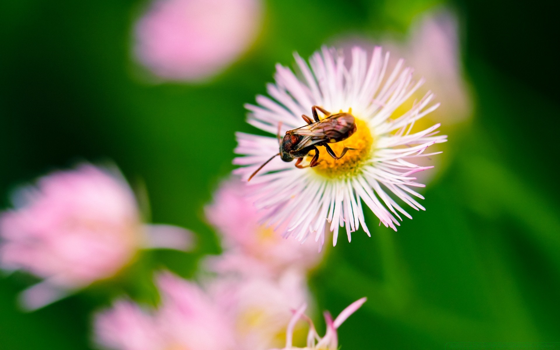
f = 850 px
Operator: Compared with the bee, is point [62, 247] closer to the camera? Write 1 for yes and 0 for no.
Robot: 0
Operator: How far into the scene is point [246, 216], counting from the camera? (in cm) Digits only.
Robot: 10.4
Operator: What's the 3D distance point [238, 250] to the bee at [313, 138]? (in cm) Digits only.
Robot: 2.3
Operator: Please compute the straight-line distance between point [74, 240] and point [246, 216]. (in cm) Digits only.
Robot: 2.7
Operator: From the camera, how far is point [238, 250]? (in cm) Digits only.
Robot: 10.3
